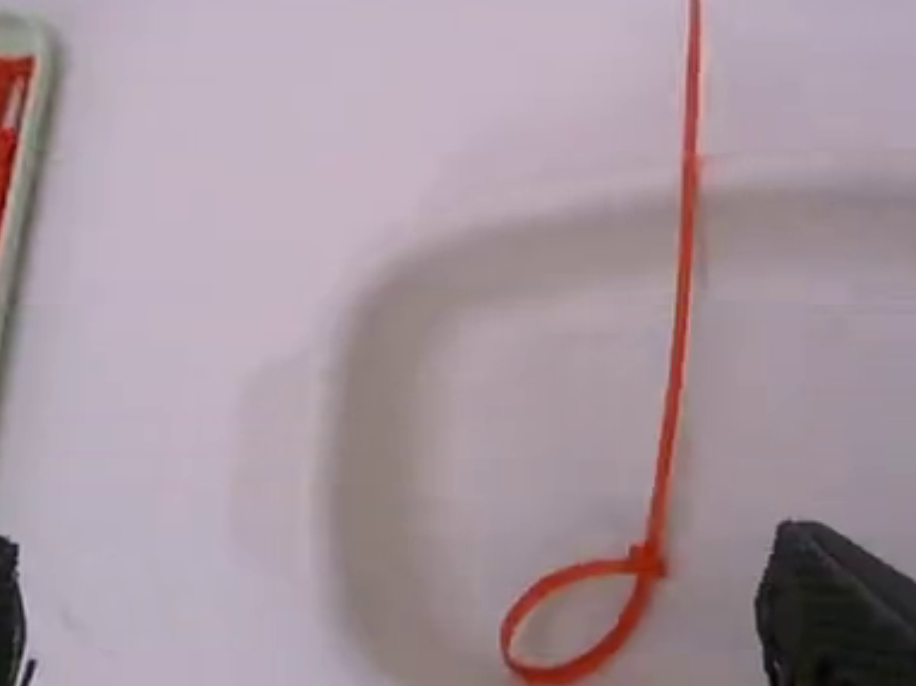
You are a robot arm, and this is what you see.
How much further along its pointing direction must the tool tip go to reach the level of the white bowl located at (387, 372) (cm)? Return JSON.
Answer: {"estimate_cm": 15.9}
